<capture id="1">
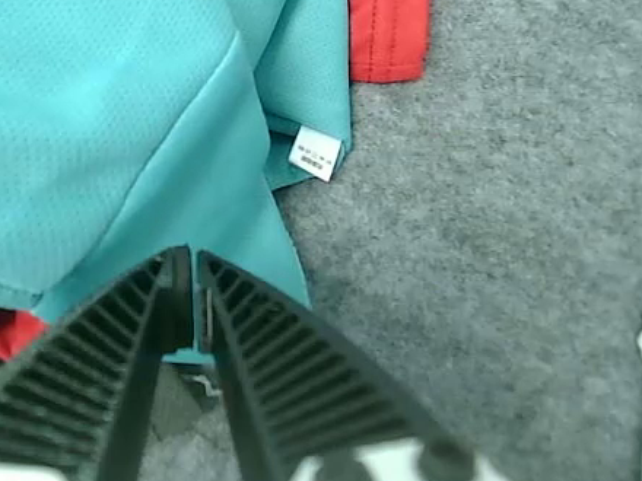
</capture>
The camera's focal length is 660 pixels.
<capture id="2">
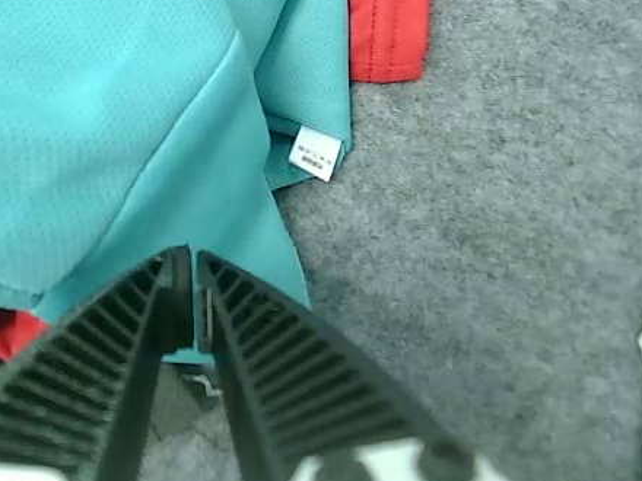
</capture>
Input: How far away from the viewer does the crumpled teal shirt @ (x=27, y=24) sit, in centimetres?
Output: 12.0 cm
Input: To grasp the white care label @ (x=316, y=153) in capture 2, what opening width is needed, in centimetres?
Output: 1.3 cm
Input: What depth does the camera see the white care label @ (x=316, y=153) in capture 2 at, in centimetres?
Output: 19.3 cm
